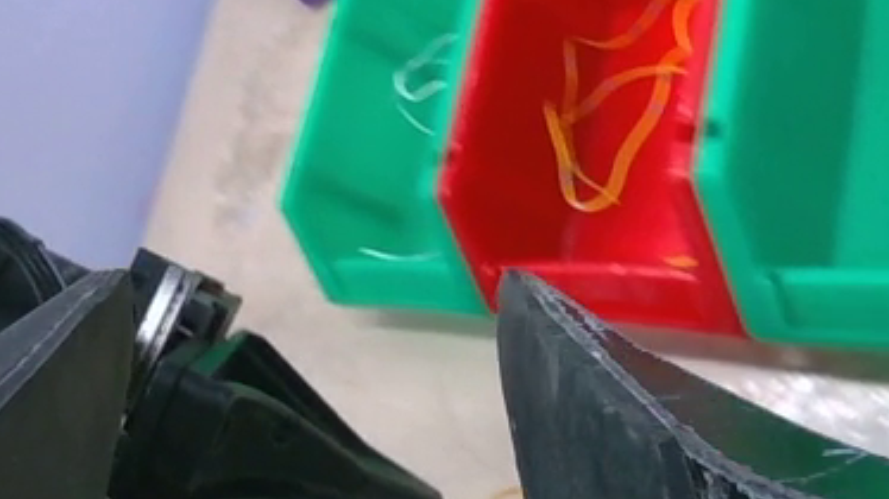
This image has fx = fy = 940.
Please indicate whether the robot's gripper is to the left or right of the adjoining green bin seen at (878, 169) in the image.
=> left
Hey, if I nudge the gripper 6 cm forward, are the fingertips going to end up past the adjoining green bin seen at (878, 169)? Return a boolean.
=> false
